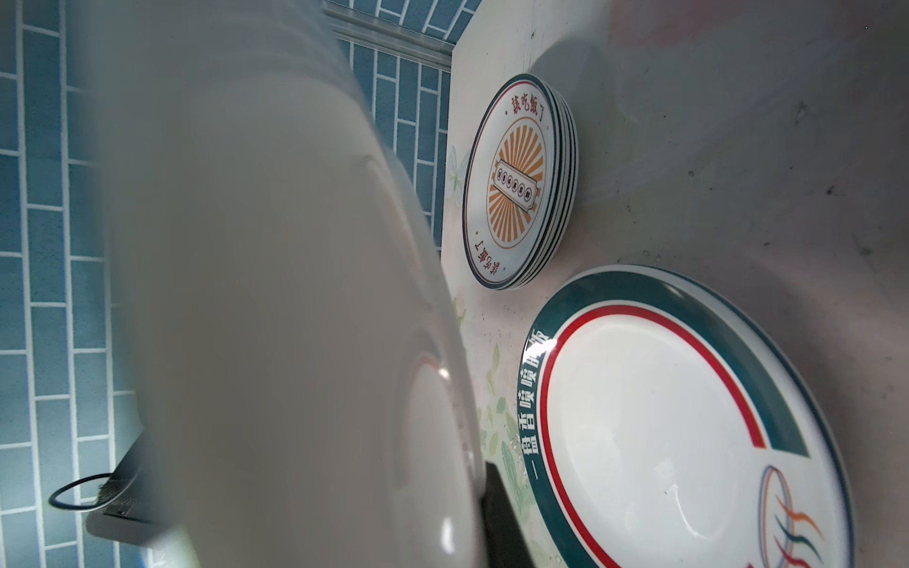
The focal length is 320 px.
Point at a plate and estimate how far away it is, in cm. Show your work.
Location: (680, 448)
Edges: (518, 416), (821, 416)
Apparent size = 821 − 518 = 303 px
Actual size ≈ 17.7 cm
Distance from the camera = focal length × actual size / apparent size = 320 × 17.7 / 303 = 18.7 cm
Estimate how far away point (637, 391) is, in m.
0.196
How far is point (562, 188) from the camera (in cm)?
23.9
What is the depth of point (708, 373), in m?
0.153
